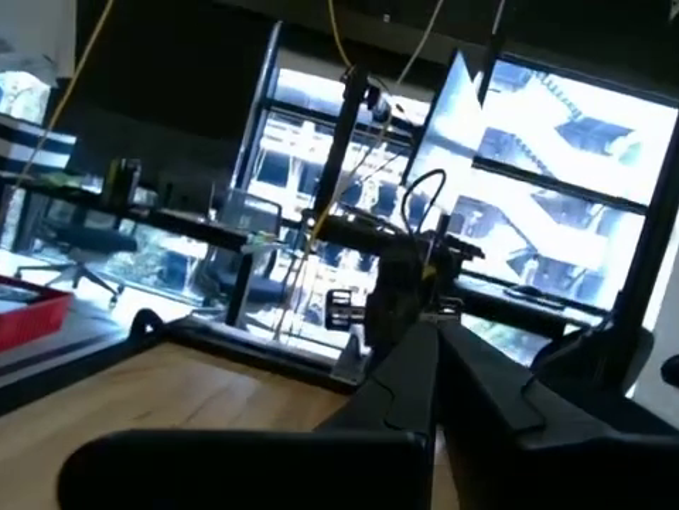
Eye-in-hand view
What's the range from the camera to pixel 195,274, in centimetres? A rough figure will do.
About 351 cm
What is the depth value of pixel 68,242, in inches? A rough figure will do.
About 141 in
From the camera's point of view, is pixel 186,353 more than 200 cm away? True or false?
False
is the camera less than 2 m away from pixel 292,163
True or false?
False
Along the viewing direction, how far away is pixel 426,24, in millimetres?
About 3187 mm
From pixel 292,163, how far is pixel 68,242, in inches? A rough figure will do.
About 70 in
